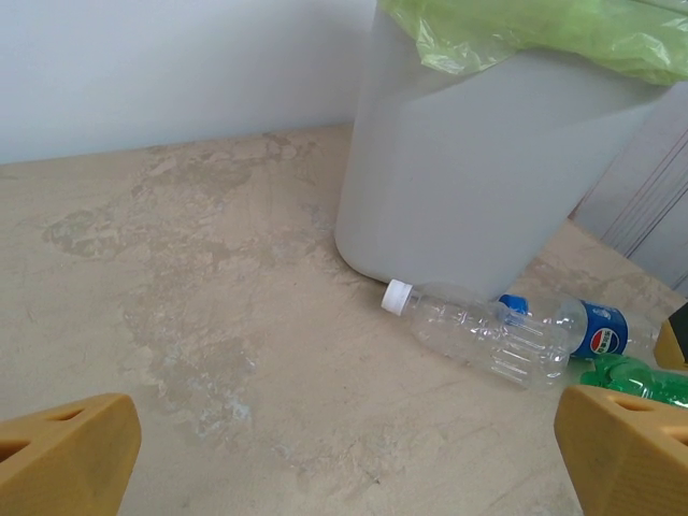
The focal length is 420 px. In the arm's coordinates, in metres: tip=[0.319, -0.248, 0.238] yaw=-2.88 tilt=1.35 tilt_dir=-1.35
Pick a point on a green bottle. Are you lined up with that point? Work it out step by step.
Green bottle: pixel (619, 373)
Going straight down, the gripper lands: below the image
Offset right in the image ≈ 0.278 m
Offset up in the image ≈ 0.165 m
Image right, in the arm's axes = (cos(yaw), sin(yaw)) = (cos(-2.88), sin(-2.88)) = (-0.966, -0.259)
Image up, in the arm's axes = (-sin(yaw), cos(yaw)) = (0.259, -0.966)
Move = offset right × image right + offset up × image up = 0.278 × (-0.966, -0.259) + 0.165 × (0.259, -0.966) = (-0.226, -0.231) m
New position = tip + move = (0.319, -0.248) + (-0.226, -0.231) = (0.093, -0.479) m
Length of the move = √((-0.226)² + (-0.231)²) = 0.323 m
Lined up (within 0.02 m)? 0.323 ≥ 0.02, so no
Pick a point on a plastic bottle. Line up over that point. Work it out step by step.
Plastic bottle: pixel (527, 349)
Going straight down, the gripper lands: below the image
Offset right in the image ≈ 0.194 m
Offset up in the image ≈ 0.175 m
Image right, in the arm's axes = (cos(yaw), sin(yaw)) = (cos(-2.88), sin(-2.88)) = (-0.966, -0.259)
Image up, in the arm's axes = (-sin(yaw), cos(yaw)) = (0.259, -0.966)
Move = offset right × image right + offset up × image up = 0.194 × (-0.966, -0.259) + 0.175 × (0.259, -0.966) = (-0.142, -0.219) m
New position = tip + move = (0.319, -0.248) + (-0.142, -0.219) = (0.177, -0.467) m
Length of the move = √((-0.142)² + (-0.219)²) = 0.261 m
Lined up before moving (within 0.02 m)? 0.261 ≥ 0.02, so no
